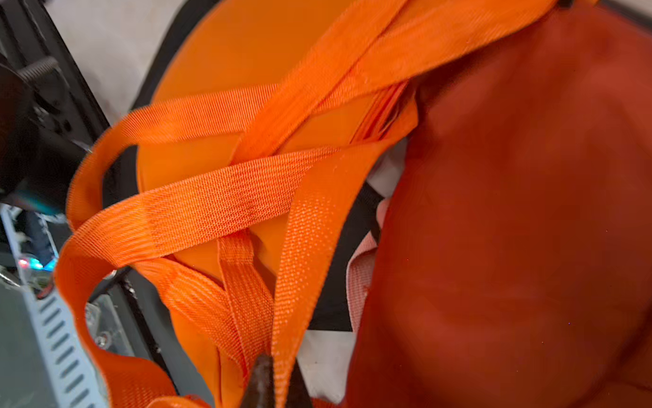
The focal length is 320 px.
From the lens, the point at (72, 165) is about 22 centimeters away.
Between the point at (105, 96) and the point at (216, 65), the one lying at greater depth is the point at (105, 96).
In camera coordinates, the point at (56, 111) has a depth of 28 centimeters.
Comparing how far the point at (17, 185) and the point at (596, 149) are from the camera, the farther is the point at (17, 185).
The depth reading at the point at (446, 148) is 18 centimeters.
